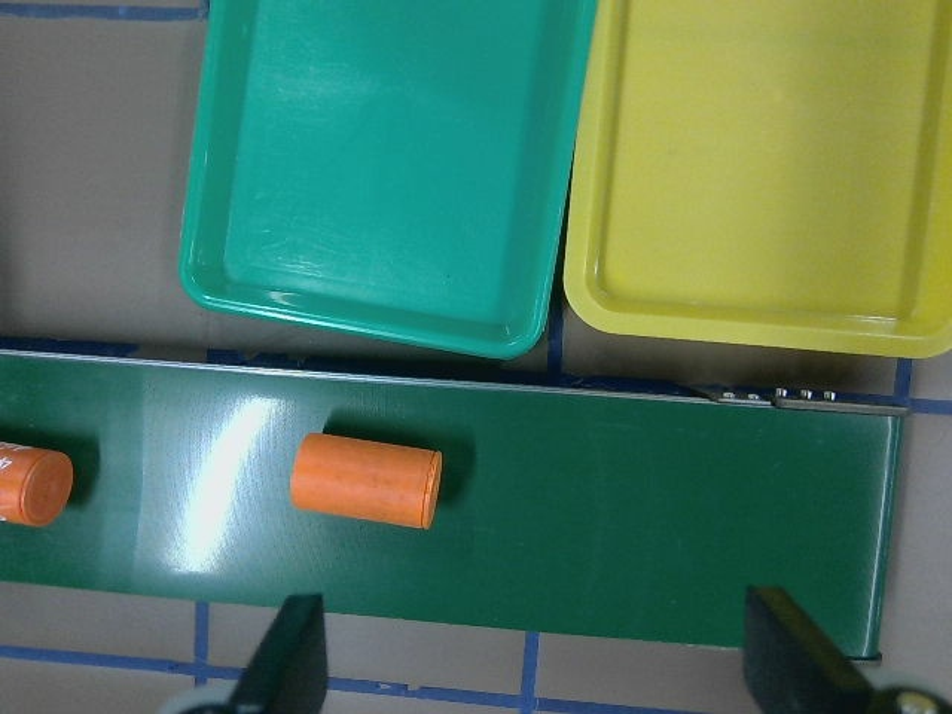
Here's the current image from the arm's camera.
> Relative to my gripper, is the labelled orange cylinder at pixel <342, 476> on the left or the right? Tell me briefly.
Left, judging by the image.
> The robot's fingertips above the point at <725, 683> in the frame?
Yes.
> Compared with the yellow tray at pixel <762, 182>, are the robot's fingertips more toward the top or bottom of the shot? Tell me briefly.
The robot's fingertips are closer to the bottom edge than the yellow tray at pixel <762, 182>.
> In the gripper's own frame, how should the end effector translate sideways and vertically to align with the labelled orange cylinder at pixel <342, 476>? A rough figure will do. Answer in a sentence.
It's 92 mm left and 39 mm down in the gripper's frame.
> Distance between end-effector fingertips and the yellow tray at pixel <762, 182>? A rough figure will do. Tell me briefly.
Around 390 mm, I'd say.
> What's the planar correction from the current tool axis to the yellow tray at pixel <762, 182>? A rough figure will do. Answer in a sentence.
To line the gripper up with the yellow tray at pixel <762, 182> in its own frame, it should move 176 mm right and 140 mm up.
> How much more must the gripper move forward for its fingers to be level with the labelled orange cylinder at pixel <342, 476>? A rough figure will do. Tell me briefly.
242 mm forward.
